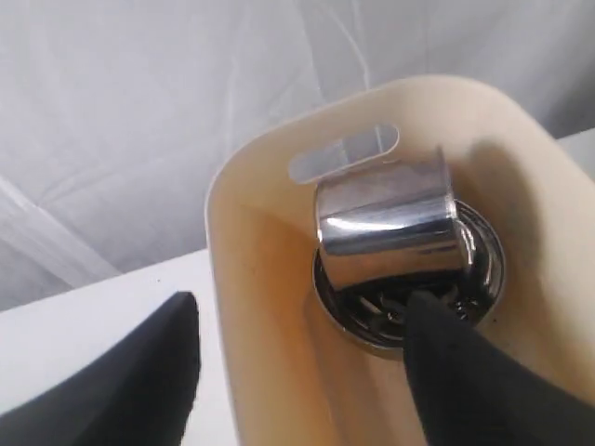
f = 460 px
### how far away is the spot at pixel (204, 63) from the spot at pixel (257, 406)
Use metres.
0.248 metres

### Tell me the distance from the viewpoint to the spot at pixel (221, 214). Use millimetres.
261 millimetres

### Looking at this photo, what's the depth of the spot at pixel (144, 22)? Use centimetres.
31.2 centimetres

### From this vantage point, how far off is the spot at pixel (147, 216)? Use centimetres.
45.3 centimetres

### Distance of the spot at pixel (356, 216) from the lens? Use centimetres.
27.6 centimetres

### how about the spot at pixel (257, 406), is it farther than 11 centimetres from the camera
yes

